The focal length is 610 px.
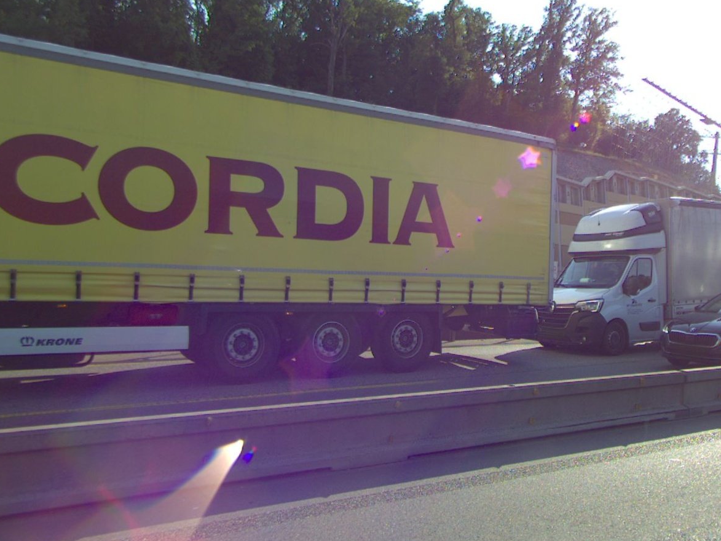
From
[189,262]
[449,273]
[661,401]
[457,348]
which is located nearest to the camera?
[661,401]

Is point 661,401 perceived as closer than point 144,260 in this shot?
Yes

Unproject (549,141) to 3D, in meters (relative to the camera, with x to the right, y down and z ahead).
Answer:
(3.52, -2.30, 11.03)

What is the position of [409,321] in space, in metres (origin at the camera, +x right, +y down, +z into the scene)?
(0.79, 0.77, 9.58)

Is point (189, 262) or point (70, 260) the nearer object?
point (70, 260)

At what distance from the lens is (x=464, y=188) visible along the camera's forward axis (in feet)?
33.0

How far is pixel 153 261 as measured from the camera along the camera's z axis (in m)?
7.89

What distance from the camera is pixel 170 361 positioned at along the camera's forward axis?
1019 cm

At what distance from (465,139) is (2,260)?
6.78 m

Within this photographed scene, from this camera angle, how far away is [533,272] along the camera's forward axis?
425 inches

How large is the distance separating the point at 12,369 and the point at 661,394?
8.83 metres

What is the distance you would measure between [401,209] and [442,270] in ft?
4.02

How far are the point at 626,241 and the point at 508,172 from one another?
12.5 ft

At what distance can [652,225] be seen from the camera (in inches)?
501

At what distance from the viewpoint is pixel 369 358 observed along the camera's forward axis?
10.3 m

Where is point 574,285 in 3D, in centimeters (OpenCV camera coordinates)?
(453, 30, 1244)

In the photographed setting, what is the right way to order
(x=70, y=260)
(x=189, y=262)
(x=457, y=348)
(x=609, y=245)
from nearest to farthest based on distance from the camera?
(x=70, y=260), (x=189, y=262), (x=457, y=348), (x=609, y=245)

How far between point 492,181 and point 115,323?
657 cm

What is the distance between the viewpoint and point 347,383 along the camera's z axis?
8.31 meters

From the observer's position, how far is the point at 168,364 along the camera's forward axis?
32.3 feet

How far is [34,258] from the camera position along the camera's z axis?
730cm

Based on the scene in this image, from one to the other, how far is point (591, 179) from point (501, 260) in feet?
231

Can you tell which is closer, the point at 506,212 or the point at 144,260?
the point at 144,260
